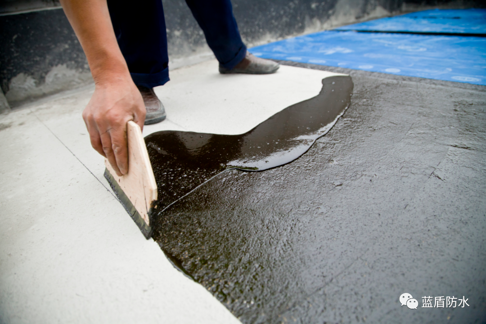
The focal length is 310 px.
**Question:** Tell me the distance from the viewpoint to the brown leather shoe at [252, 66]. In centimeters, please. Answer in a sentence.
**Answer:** The estimated depth of the brown leather shoe at [252, 66] from the camera is 115.2 cm.

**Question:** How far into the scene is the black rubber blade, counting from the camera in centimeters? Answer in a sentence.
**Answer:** The camera is separated from the black rubber blade by 51.8 cm.

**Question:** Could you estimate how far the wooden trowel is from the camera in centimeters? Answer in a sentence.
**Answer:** The wooden trowel is at a depth of 47.1 cm.

